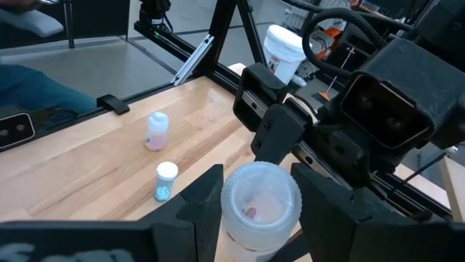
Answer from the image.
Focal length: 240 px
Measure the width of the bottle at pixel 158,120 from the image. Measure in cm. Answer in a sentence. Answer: The physical width of the bottle at pixel 158,120 comes out to 3.0 centimeters.
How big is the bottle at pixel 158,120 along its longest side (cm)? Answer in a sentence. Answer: Lengthwise, the bottle at pixel 158,120 comes in at around 6.7 centimeters.
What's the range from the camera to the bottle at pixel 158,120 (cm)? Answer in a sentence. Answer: The distance between the lens and the bottle at pixel 158,120 is 36.7 centimeters.
